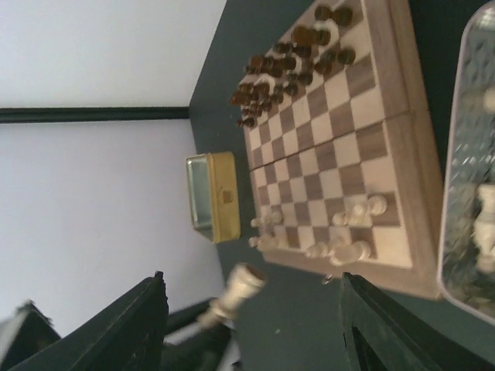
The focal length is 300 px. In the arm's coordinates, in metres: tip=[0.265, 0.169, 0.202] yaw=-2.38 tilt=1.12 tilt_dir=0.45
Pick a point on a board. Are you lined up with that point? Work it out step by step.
Board: at (344, 142)
Where the gripper would land if lowered straight down: right of the image
Gap right in the image ≈ -0.144 m
Gap up in the image ≈ 0.040 m
Image right, in the arm's axes = (cos(yaw), sin(yaw)) = (cos(-2.38), sin(-2.38)) = (-0.724, -0.690)
Image up, in the arm's axes = (-sin(yaw), cos(yaw)) = (0.690, -0.724)
Move = gap right * image right + gap up * image up = -0.144 * (-0.724, -0.690) + 0.040 * (0.690, -0.724) = (0.132, 0.070) m
Goal = tip + move = (0.265, 0.169) + (0.132, 0.070) = (0.397, 0.239) m
Distance to move = sqrt(0.132^2 + 0.070^2) = 0.149 m
Lined up (within 0.02 m)? 0.149 >= 0.02, so no
